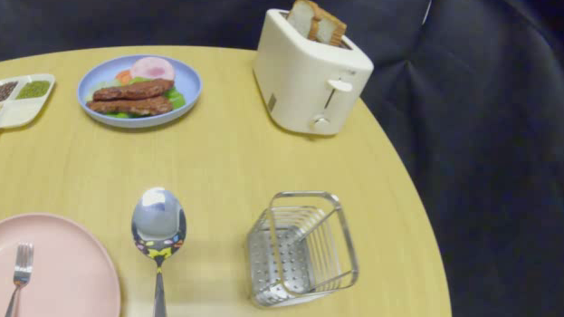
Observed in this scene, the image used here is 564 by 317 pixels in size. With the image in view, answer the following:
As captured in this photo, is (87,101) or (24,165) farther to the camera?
(87,101)

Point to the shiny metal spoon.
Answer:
(158, 225)

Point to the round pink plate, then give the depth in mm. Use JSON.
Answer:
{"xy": [74, 270], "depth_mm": 216}

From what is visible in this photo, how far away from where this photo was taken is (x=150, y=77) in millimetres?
458

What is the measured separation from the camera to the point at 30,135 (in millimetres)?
312

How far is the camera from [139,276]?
24.9 centimetres

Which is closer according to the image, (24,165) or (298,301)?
(298,301)

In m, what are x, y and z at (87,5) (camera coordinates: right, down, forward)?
(-0.401, -0.458, 0.499)

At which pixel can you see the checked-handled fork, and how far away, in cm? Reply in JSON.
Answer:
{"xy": [11, 312], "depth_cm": 14.5}

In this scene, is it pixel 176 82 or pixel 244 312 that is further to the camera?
pixel 176 82

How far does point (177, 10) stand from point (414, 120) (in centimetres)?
80.6

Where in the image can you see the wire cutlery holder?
[301, 247]

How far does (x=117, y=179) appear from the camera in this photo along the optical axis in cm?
31.8

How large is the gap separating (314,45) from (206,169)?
25.1cm

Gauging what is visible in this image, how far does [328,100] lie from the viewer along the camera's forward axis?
0.423 meters

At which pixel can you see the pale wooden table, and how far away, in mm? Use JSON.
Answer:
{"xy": [219, 170], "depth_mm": 383}

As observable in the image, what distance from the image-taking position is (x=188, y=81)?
479 mm

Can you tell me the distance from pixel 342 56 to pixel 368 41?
56.4cm

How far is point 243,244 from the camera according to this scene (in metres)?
0.321

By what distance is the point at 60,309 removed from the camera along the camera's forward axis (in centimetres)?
18.2

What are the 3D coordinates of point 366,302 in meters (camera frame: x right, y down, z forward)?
(0.125, 0.194, 0.321)

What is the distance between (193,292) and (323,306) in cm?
15.5
